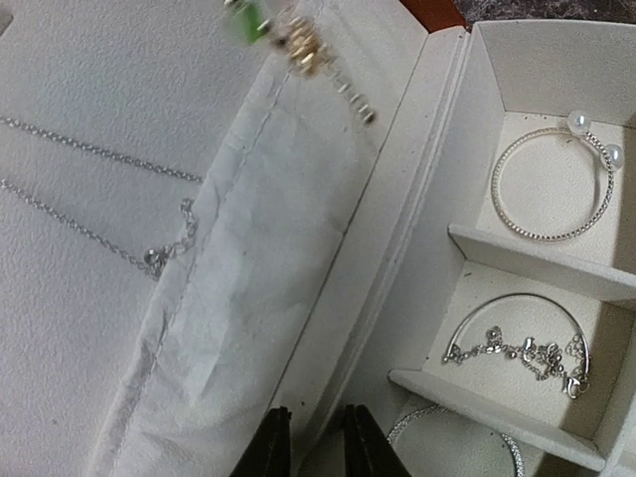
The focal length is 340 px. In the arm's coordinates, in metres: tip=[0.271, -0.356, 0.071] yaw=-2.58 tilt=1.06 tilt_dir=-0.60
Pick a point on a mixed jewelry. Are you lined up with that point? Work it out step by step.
Mixed jewelry: pixel (533, 355)
Where the gripper would land if it went straight down: (317, 420)
Error right in the picture ~ 0.063 m
Error up in the picture ~ 0.014 m
Picture right, in the arm's axes = (cos(yaw), sin(yaw)) = (cos(-2.58), sin(-2.58)) = (-0.846, -0.533)
Picture up, in the arm's axes = (-sin(yaw), cos(yaw)) = (0.533, -0.846)
Move = error right * picture right + error up * picture up = 0.063 * (-0.846, -0.533) + 0.014 * (0.533, -0.846) = (-0.046, -0.045) m
New position = tip + move = (0.271, -0.356) + (-0.046, -0.045) = (0.225, -0.401) m
Distance to move = sqrt((-0.046)**2 + (-0.045)**2) = 0.064 m
Lined up (within 0.02 m)? 0.064 >= 0.02, so no
